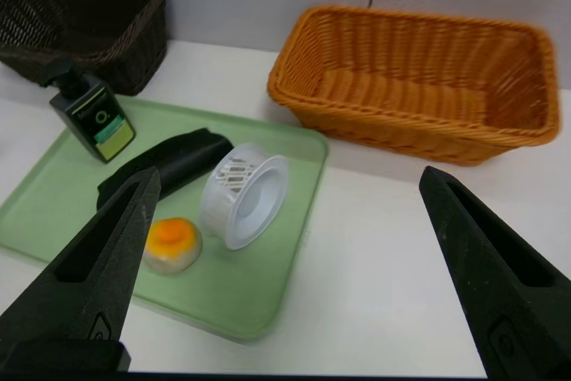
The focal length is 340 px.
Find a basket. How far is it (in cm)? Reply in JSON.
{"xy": [429, 86], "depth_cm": 46.9}
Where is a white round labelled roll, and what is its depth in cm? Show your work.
Position in the image: (246, 187)
Edge pixels: (222, 237), (264, 152)
Apparent size = √((264 − 222)² + (237 − 152)²) = 95 px
Actual size ≈ 8.9 cm
Distance = focal length × actual size / apparent size = 340 × 8.9 / 95 = 31.9 cm
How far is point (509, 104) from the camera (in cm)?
39.2
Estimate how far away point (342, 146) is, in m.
0.442
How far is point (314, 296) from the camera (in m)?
0.343
